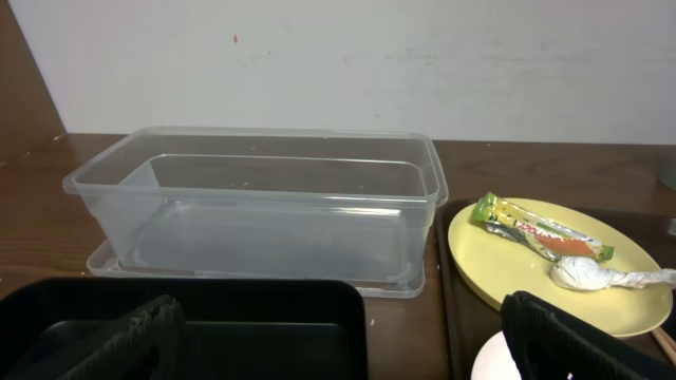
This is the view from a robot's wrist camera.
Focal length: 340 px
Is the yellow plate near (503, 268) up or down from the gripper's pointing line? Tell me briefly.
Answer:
The gripper should go down.
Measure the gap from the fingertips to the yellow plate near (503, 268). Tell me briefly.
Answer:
Approximately 289 millimetres.
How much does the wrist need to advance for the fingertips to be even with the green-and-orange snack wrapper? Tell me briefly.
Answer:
227 millimetres or so.
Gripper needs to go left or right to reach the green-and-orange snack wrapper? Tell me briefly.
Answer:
Right!
